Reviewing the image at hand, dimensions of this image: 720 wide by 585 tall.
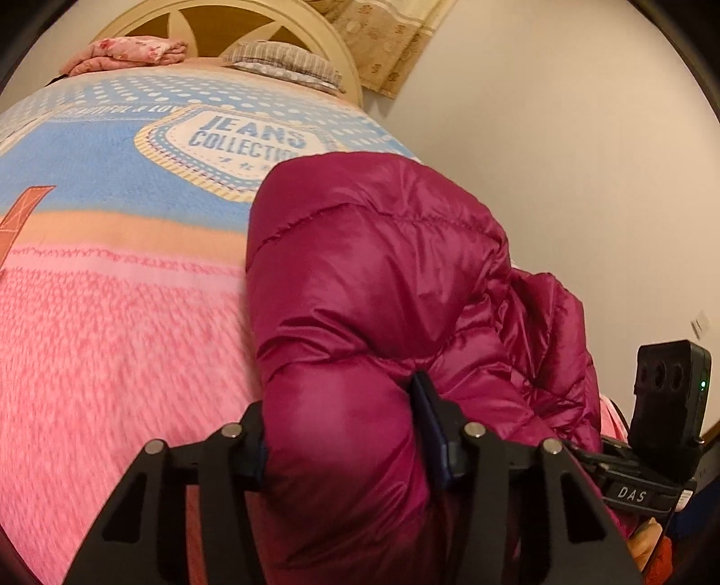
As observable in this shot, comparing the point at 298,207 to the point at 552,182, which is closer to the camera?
the point at 298,207

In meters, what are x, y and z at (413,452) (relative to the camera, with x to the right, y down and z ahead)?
(0.020, 0.048, 0.080)

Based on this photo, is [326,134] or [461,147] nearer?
[326,134]

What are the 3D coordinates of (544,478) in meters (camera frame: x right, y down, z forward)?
(0.050, 0.044, 0.047)

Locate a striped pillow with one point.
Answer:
[284, 61]

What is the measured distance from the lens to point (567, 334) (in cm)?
12.5

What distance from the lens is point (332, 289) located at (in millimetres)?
92

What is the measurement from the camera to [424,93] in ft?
4.614

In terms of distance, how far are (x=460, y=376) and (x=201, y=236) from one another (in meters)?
0.191

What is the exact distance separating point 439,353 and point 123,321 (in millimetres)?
163

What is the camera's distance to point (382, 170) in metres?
0.125

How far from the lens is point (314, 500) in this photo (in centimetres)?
6.4

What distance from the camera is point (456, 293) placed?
115 millimetres

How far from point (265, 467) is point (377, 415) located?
0.038 m

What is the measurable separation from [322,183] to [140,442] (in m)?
0.145

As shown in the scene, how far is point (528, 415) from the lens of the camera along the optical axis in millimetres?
101

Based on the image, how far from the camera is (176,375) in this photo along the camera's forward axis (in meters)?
0.113

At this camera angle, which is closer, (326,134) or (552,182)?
(326,134)
